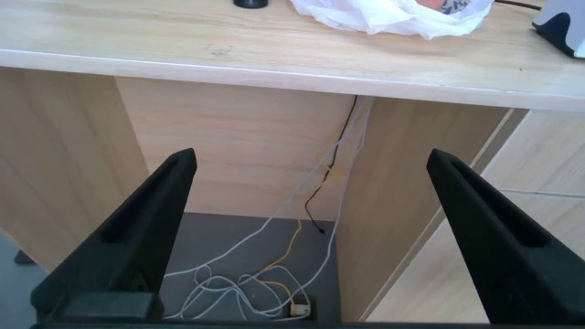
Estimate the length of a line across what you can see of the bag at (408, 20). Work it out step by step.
Actual span ≈ 19.6 cm
Endpoints: (317, 20), (482, 20)
Apparent span = 482 − 317 = 165 px
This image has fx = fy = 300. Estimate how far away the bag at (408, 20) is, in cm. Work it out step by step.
Distance from the camera = focal length × actual span / apparent span = 300 × 19.6 / 165 = 35.6 cm
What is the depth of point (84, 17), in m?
0.366
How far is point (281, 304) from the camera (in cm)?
106.0
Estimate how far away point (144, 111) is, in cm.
91.1
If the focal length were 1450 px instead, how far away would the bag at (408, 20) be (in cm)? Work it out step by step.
Distance from the camera = focal length × actual span / apparent span = 1450 × 19.6 / 165 = 172.2 cm
